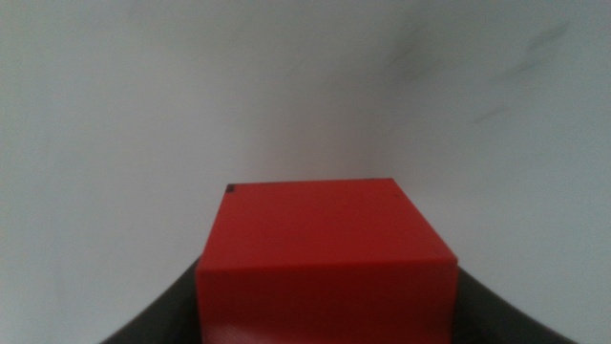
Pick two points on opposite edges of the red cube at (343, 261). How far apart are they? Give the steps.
Actual size: about 5.6 cm
Edges: (199, 261), (456, 261)
Apparent size = 456 - 199 = 257 px
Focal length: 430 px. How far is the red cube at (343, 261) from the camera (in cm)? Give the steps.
Distance = focal length * actual size / apparent size = 430 * 5.6 / 257 = 9.4 cm
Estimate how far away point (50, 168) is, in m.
0.16
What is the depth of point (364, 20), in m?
0.15
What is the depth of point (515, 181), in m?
0.18
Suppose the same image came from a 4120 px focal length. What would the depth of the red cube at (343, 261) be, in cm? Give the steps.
Distance = focal length * actual size / apparent size = 4120 * 5.6 / 257 = 89.8 cm
